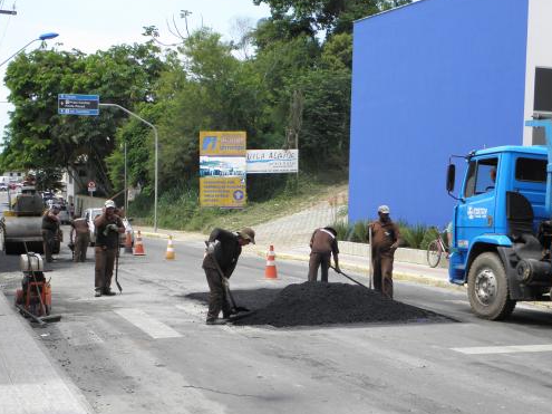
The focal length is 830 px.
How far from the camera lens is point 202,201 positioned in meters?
47.2

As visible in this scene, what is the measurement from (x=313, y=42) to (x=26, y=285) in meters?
45.5

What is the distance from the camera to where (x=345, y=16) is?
181ft

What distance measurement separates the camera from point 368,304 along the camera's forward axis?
13058 mm

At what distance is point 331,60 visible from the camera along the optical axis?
5302 cm

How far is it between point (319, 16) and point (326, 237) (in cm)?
4283

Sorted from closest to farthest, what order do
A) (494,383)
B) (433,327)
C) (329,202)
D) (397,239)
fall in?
(494,383) < (433,327) < (397,239) < (329,202)

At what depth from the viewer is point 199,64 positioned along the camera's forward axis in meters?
50.6

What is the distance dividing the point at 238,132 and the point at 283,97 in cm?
512

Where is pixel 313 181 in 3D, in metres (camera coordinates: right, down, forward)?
(2.19, -1.48, 47.73)

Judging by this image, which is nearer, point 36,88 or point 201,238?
point 201,238

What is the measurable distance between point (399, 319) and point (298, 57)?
4328cm

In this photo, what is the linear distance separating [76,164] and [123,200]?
7.63 metres

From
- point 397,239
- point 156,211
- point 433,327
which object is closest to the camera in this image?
point 433,327

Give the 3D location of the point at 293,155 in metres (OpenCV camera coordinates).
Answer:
(0.98, -2.82, 45.70)

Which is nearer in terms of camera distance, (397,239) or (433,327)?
(433,327)

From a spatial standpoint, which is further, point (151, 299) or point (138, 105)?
point (138, 105)

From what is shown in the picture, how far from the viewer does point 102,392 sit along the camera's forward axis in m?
8.13

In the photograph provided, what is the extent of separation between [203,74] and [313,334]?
1578 inches

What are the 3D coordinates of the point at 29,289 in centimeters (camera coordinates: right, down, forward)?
(-384, 129, 1289)

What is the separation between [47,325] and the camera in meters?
12.3

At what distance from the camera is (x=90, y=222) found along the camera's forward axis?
26.4 m

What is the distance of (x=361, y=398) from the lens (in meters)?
7.85
